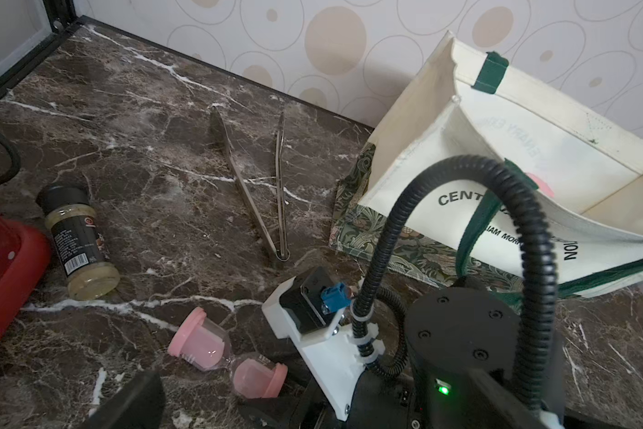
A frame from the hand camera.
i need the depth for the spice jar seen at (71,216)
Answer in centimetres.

Maybe 29 cm.

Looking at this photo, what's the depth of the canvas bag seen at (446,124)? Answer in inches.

The depth is 10 in.

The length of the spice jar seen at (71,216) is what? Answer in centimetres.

Around 11 cm long.

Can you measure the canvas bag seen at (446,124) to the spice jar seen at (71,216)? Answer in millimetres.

Somewhere around 347 mm.

